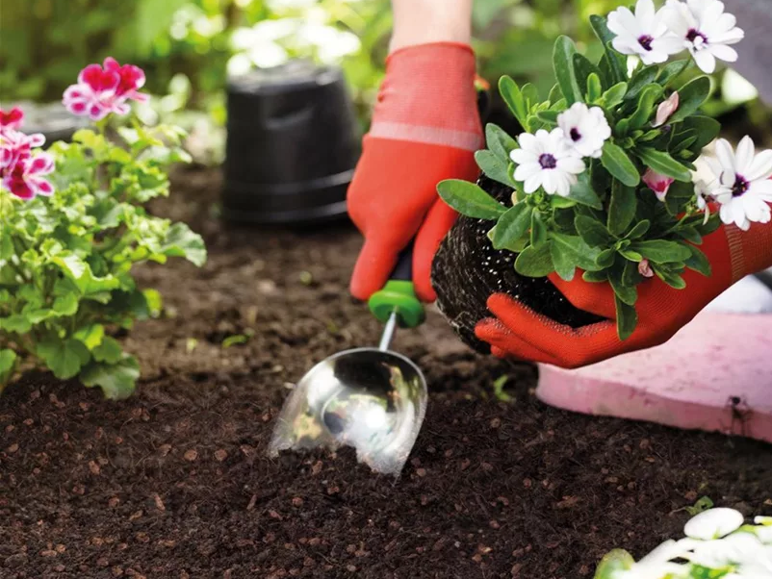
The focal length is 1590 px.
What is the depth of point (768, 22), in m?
1.279
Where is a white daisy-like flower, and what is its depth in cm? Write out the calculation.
Location: (745, 183)
Opposite edges: (740, 141), (755, 221)
Span in pixels = sqrt((755 - 740)^2 + (221 - 141)^2) = 81 px
True span: about 4.8 cm
Distance = focal length * true span / span in pixels = 1590 * 4.8 / 81 = 94.2 cm
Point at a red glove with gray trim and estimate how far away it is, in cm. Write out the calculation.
Location: (413, 162)
Opposite edges: (367, 298), (446, 42)
Span in pixels = sqrt((446 - 367)^2 + (298 - 42)^2) = 268 px
True span: about 19.1 cm
Distance = focal length * true span / span in pixels = 1590 * 19.1 / 268 = 113.3 cm
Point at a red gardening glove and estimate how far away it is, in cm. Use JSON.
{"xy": [652, 292], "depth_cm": 100.8}
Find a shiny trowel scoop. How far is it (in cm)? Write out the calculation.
Location: (363, 390)
Opposite edges: (330, 446), (409, 248)
Span in pixels = sqrt((409 - 330)^2 + (446 - 248)^2) = 213 px
True span: about 15.2 cm
Distance = focal length * true span / span in pixels = 1590 * 15.2 / 213 = 113.5 cm
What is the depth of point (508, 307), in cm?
103.9
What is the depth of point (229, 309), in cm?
138.7
